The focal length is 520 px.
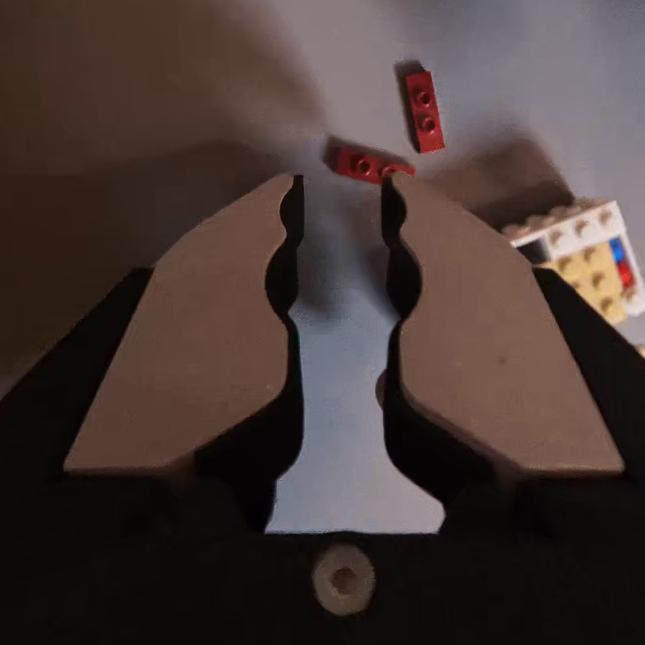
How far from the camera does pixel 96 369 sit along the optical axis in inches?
3.15

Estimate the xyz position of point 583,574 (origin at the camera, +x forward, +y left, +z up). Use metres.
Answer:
(0.055, -0.025, -0.023)

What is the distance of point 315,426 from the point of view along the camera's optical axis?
0.574 feet

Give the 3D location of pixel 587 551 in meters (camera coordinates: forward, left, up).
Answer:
(0.060, -0.028, -0.023)

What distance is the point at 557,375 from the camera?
76 millimetres

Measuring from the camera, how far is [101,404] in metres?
0.076

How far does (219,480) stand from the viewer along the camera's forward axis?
6.7 cm

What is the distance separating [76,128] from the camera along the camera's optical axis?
0.147m

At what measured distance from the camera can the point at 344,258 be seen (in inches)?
6.37

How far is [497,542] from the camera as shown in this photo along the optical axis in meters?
0.057

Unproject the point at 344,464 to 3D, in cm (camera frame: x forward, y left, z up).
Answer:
(17.9, -0.8, -4.1)

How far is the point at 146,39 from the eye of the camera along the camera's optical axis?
141 millimetres
